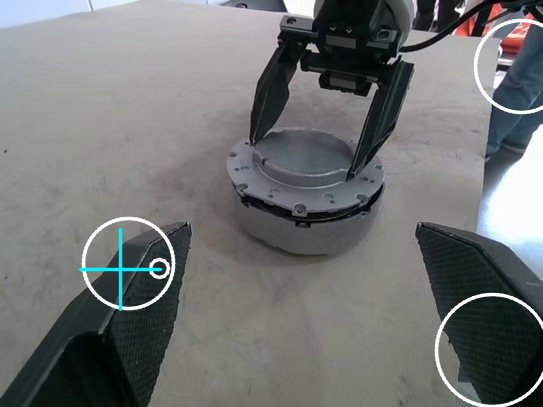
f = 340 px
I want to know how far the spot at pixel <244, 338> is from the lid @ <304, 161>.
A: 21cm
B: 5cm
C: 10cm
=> C
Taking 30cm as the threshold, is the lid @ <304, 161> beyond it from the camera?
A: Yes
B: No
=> B
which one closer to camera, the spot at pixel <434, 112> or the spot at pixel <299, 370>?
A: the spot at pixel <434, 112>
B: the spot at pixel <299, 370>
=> B
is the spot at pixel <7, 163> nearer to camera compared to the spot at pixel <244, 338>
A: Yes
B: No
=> B
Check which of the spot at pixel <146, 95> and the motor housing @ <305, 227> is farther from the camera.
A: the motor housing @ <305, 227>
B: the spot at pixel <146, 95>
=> B
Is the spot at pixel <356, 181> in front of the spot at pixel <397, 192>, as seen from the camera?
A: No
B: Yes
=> B
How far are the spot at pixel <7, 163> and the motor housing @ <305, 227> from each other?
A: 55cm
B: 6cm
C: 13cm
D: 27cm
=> D
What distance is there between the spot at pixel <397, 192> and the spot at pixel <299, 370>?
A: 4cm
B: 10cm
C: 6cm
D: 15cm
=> D
